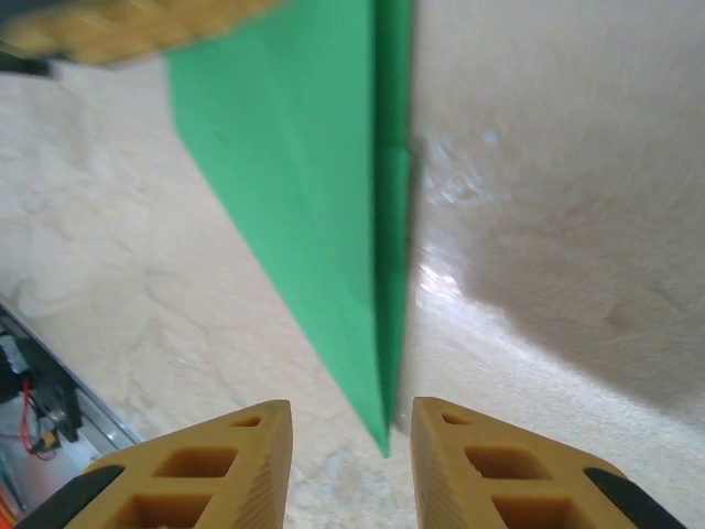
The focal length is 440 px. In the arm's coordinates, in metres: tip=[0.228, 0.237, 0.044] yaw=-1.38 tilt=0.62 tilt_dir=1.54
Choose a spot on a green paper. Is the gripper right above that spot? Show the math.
Green paper: pixel (290, 104)
Spot straight below the gripper: (432, 343)
Offset right in the picture ≈ -0.050 m
Offset up in the picture ≈ 0.065 m
Picture right, in the arm's axes = (cos(yaw), sin(yaw)) = (cos(-1.38), sin(-1.38)) = (0.190, -0.982)
Picture up, in the arm's axes = (-sin(yaw), cos(yaw)) = (0.982, 0.190)
Move = offset right * picture right + offset up * picture up = -0.050 * (0.190, -0.982) + 0.065 * (0.982, 0.190) = (0.054, 0.061) m
Goal = tip + move = (0.228, 0.237) + (0.054, 0.061) = (0.282, 0.298) m
Distance to move = sqrt(0.054^2 + 0.061^2) = 0.081 m
Lined up (within 0.02 m)? 0.081 >= 0.02, so no
